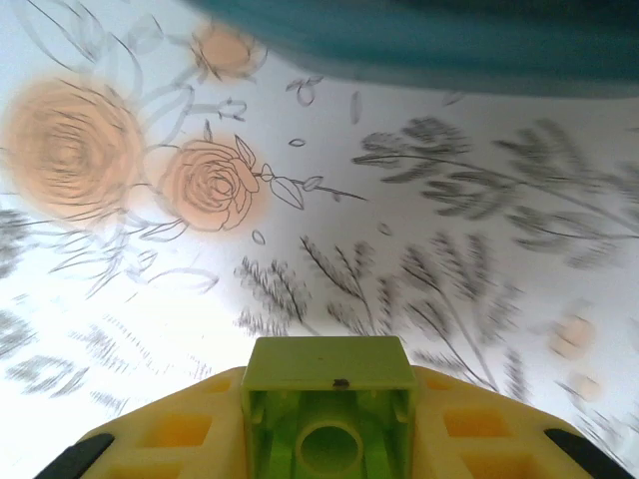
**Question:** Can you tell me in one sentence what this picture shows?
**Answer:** A yellow gripper holds a light green toy brick above a white surface printed with flowers and leaves, with part of a teal object at the top.

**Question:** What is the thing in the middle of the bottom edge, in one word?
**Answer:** Brick

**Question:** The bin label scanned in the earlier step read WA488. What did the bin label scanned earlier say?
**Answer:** The bin label read WA488.

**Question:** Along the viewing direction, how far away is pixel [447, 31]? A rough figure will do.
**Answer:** roughly 105 mm

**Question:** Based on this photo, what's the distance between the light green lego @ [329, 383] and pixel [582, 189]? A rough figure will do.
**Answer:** roughly 96 mm

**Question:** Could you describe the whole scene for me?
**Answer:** The view looks down on a white surface decorated with line-drawn leaves and peach-coloured roses. At the bottom, yellow gripper fingers with black ends hold a light green brick, and a blurry teal object with a curved edge pokes in at the top.

